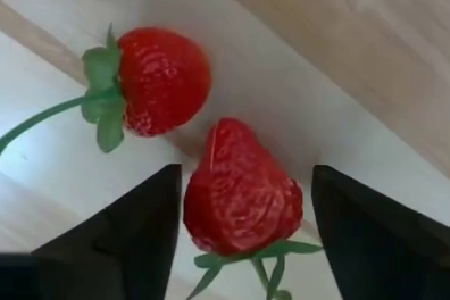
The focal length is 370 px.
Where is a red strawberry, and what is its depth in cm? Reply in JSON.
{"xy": [240, 189], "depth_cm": 8.9}
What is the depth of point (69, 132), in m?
0.11
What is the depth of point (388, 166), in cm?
10.9
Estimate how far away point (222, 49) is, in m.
0.10
